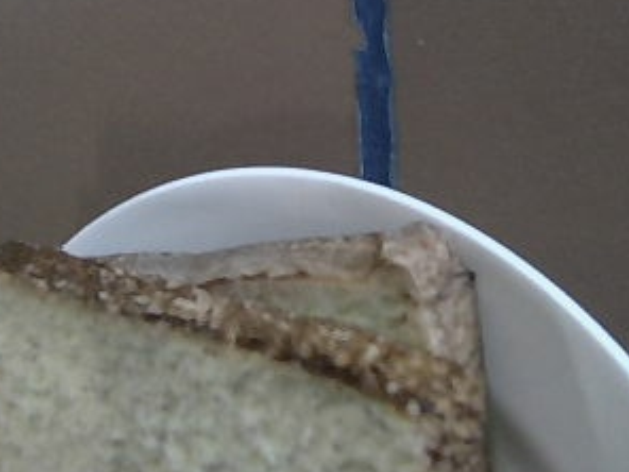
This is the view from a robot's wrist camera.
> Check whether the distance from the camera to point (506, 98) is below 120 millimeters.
No
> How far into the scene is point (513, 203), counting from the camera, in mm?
209 millimeters
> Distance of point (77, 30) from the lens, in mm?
274 millimeters
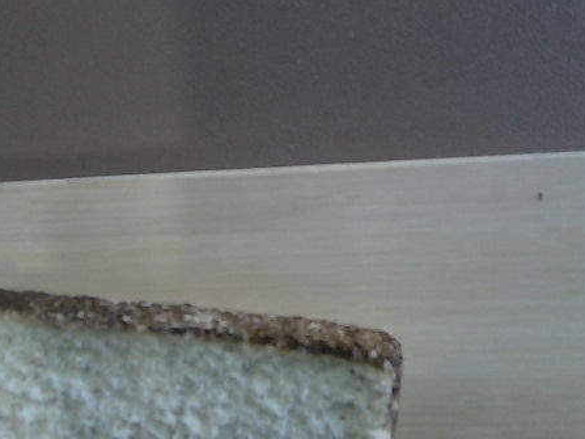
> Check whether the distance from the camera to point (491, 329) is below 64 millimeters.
No
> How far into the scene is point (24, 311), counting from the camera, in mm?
154 millimeters
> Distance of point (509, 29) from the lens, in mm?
157 millimeters
